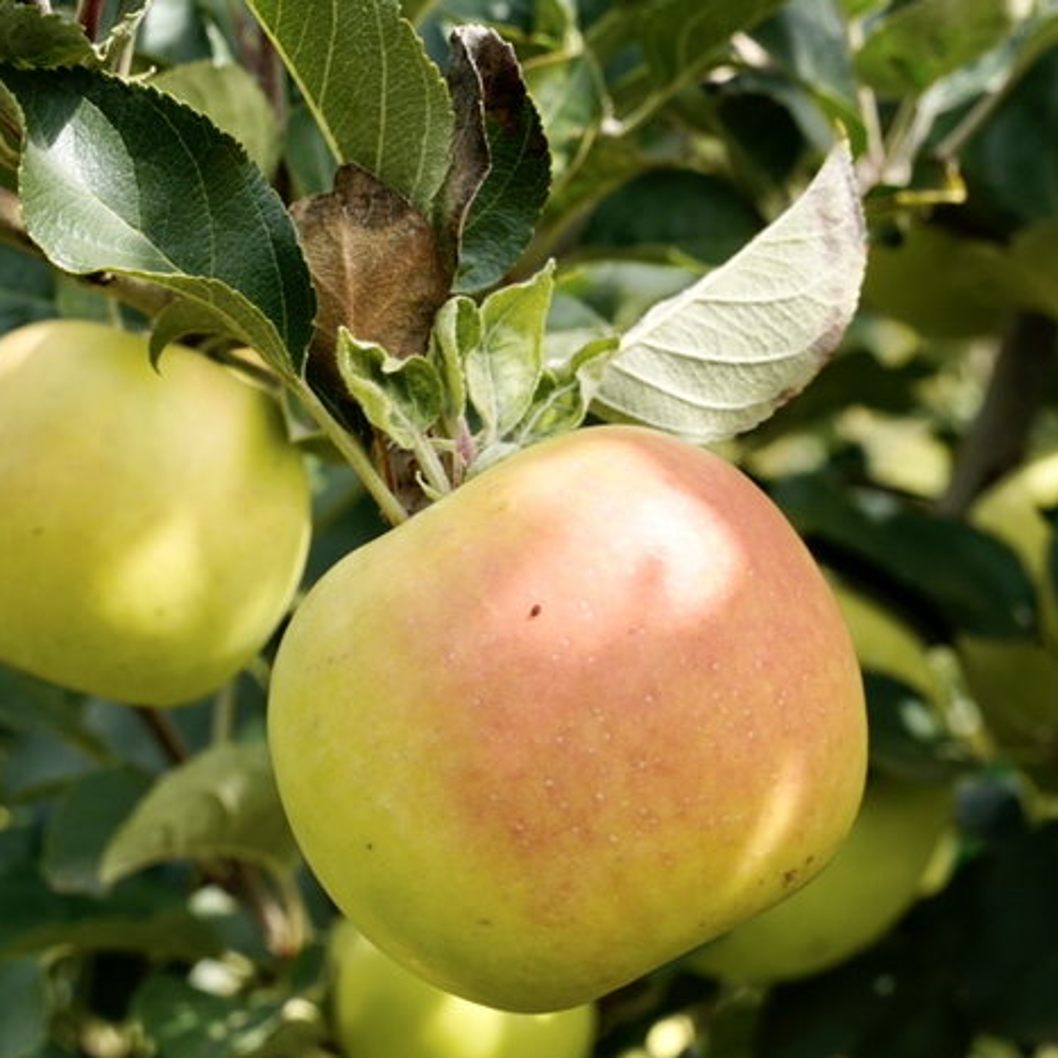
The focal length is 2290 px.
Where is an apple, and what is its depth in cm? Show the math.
Pixel: (569, 721)
Endpoints: (316, 866), (823, 581)
Span in pixels = sqrt((823 - 316)^2 + (866 - 581)^2) = 582 px
Actual span ≈ 7.4 cm
Depth = focal length * actual span / span in pixels = 2290 * 7.4 / 582 = 29.1 cm
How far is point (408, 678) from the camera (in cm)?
28.7
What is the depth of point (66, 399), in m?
0.335
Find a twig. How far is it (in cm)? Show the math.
Pixel: (1004, 411)
Endpoints: (952, 517), (1047, 318)
Span in pixels = sqrt((1047 - 952)^2 + (517 - 318)^2) = 221 px
Actual span ≈ 5.2 cm
Depth = focal length * actual span / span in pixels = 2290 * 5.2 / 221 = 53.9 cm
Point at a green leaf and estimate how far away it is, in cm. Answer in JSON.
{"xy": [46, 925], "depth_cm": 43.8}
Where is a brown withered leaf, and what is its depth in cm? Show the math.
Pixel: (370, 266)
Endpoints: (343, 166), (395, 356)
Span in pixels = sqrt((395 - 343)^2 + (356 - 166)^2) = 197 px
Actual span ≈ 2.7 cm
Depth = focal length * actual span / span in pixels = 2290 * 2.7 / 197 = 31.4 cm
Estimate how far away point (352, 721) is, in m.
0.290
